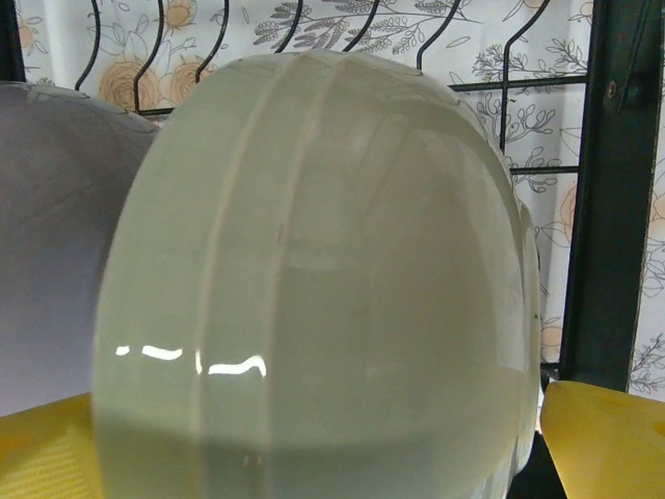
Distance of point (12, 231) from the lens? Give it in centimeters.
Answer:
approx. 9.3 cm
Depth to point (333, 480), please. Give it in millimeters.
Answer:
approx. 61 mm
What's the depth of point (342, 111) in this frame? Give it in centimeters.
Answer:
approx. 7.2 cm
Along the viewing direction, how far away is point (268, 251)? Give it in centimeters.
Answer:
approx. 6.1 cm
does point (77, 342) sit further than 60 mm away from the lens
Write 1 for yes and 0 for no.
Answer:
1
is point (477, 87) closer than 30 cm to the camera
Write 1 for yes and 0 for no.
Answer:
1
